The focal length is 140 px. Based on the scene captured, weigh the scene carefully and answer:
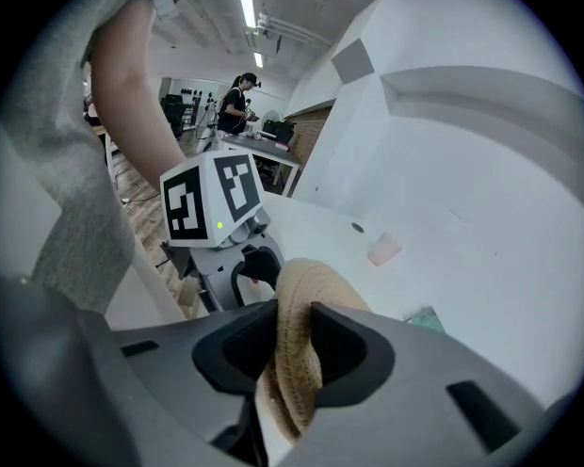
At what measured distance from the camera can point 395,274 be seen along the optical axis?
435 millimetres

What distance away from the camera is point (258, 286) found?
0.24 metres

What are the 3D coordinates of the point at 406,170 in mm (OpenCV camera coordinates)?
(485, -265, 475)

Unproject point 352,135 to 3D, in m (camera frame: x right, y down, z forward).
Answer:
(0.325, -0.528, 0.635)

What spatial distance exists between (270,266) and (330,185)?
0.75 meters

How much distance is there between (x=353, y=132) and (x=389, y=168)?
274 mm

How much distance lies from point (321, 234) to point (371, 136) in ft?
2.19

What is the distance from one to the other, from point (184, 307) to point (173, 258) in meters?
0.96

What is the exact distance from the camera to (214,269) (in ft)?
0.38

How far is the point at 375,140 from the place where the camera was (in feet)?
2.10

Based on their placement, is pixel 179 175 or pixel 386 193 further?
pixel 386 193

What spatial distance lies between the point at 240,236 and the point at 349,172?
82.9cm

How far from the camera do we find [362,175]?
72.8 cm

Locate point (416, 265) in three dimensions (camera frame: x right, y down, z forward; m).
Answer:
(0.439, 0.116, 0.398)

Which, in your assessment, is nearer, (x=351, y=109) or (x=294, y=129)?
(x=351, y=109)

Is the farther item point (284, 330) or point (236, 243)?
point (236, 243)

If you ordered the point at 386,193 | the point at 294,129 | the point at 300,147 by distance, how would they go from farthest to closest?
the point at 294,129, the point at 300,147, the point at 386,193

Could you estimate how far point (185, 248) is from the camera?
0.10m

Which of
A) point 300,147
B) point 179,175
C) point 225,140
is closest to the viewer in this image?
point 179,175

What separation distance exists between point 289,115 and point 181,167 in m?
4.62

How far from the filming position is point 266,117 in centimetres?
395.6

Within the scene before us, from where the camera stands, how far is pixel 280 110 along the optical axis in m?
4.13

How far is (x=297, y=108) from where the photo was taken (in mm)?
2437
